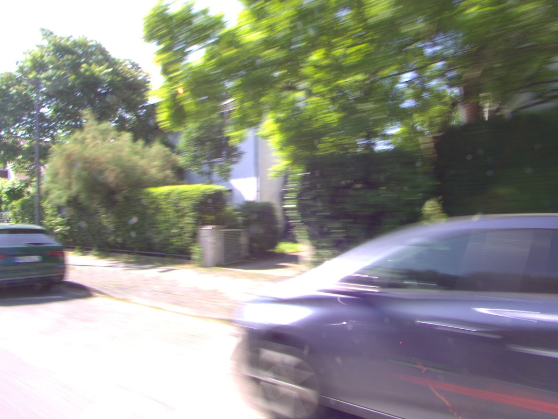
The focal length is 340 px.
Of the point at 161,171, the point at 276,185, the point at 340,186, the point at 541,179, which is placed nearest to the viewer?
the point at 541,179

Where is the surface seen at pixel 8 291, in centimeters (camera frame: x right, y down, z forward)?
(-564, 164, 731)

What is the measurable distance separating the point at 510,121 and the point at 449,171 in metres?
1.23

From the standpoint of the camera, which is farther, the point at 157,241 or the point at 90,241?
the point at 90,241

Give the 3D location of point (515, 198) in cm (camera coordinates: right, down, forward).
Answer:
(397, -18, 563)

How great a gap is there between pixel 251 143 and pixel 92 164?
26.5ft

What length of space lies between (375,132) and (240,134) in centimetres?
296

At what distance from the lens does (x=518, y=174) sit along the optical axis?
5653 mm

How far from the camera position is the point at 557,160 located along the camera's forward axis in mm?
5376

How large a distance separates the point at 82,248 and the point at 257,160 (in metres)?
8.64

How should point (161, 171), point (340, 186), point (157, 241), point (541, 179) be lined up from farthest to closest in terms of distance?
point (161, 171)
point (157, 241)
point (340, 186)
point (541, 179)

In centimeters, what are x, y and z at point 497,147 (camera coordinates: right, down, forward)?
(380, -103, 585)

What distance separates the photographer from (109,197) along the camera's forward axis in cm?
1267

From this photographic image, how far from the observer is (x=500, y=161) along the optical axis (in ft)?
19.1

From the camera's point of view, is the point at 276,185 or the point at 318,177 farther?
the point at 276,185

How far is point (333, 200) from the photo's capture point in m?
7.75

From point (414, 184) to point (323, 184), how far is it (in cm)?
187

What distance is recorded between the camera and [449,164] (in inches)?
250

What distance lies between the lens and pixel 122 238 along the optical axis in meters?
12.3

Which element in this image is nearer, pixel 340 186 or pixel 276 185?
pixel 340 186

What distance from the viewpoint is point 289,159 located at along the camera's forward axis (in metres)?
9.44

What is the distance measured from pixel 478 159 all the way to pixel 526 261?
4754mm

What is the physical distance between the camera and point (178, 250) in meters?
10.7
